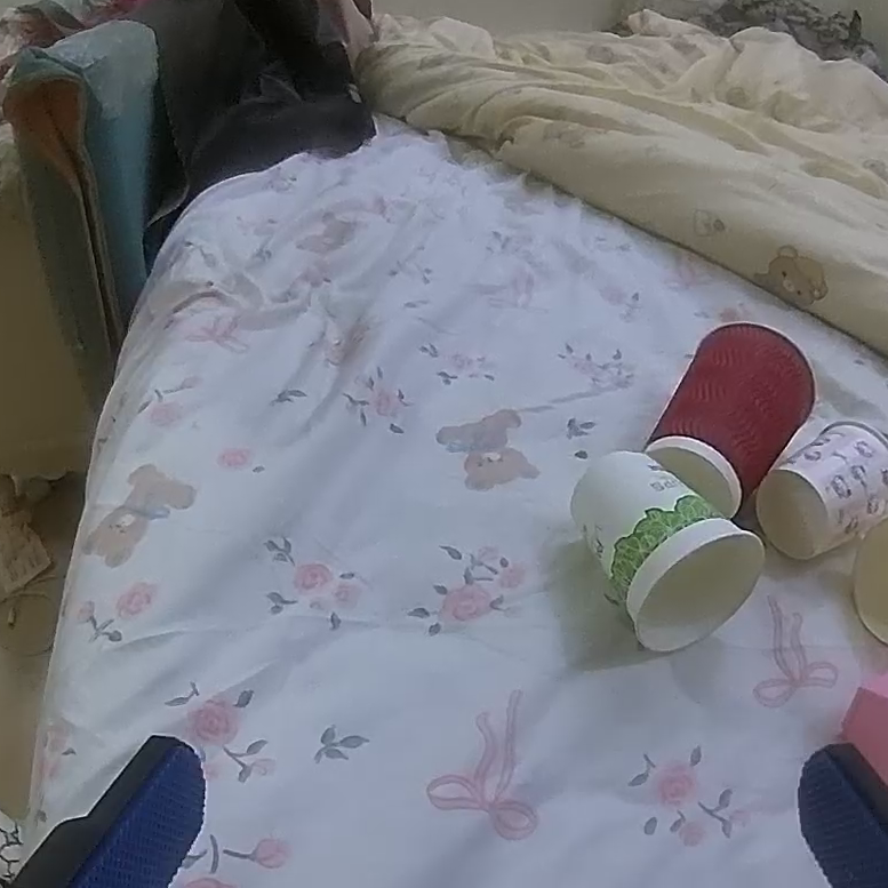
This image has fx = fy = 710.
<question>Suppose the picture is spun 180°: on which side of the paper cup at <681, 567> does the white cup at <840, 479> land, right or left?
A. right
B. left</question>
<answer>B. left</answer>
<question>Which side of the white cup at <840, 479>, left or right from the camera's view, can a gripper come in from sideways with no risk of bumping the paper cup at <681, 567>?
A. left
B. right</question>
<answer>B. right</answer>
